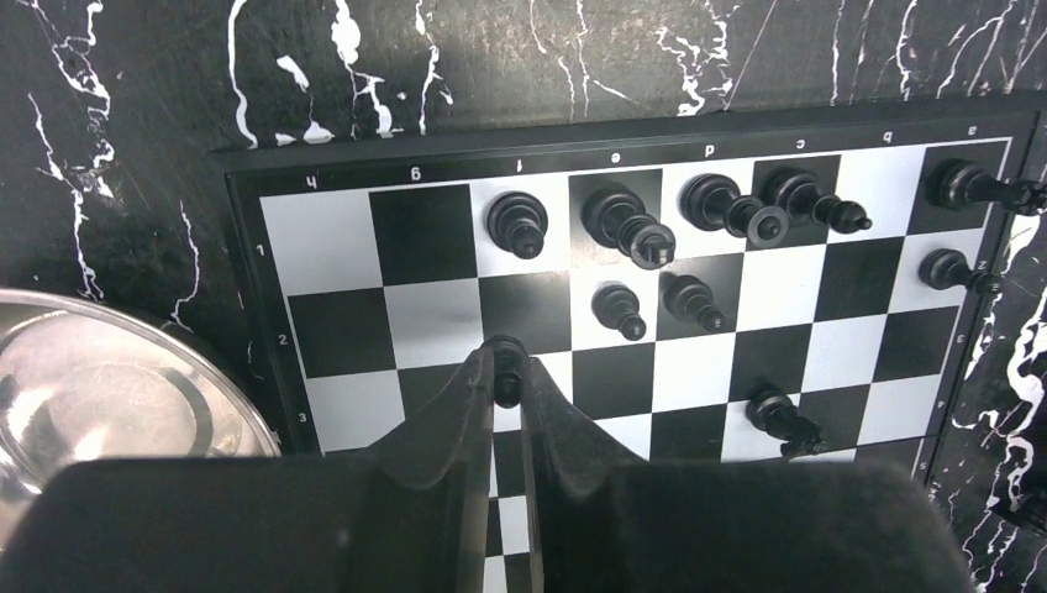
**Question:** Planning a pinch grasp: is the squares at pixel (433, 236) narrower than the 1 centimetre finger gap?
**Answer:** nope

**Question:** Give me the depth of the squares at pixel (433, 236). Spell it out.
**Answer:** seventeen centimetres

